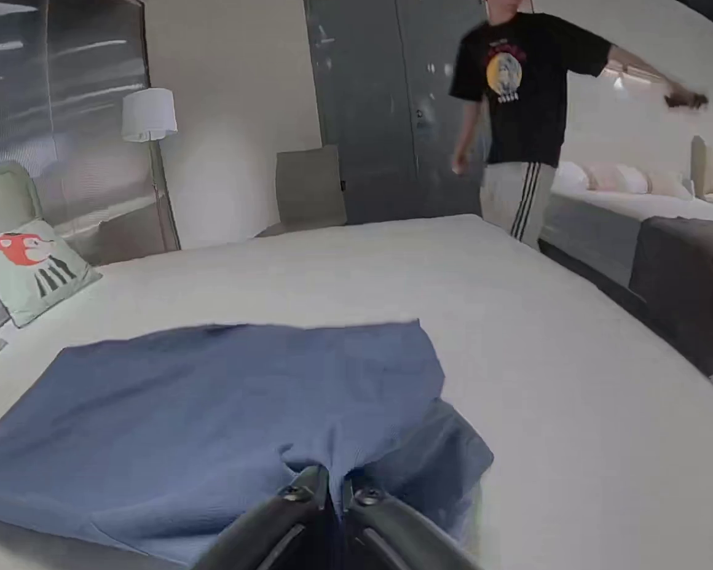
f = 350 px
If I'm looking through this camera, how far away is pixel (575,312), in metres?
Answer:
roughly 0.494 metres
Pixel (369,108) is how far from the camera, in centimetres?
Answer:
roughly 252.4 centimetres
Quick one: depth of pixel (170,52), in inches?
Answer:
roughly 88.8 inches
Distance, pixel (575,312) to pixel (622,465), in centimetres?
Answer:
roughly 31.5 centimetres
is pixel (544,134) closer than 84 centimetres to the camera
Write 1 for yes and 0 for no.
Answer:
0
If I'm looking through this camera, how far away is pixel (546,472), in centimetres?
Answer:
roughly 23.9 centimetres
